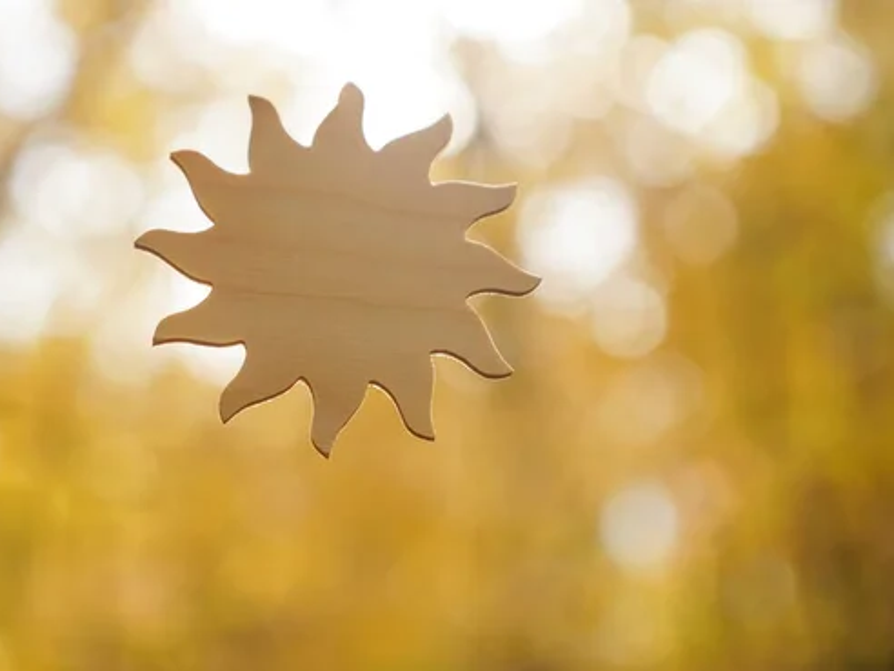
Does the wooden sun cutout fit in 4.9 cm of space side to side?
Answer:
no
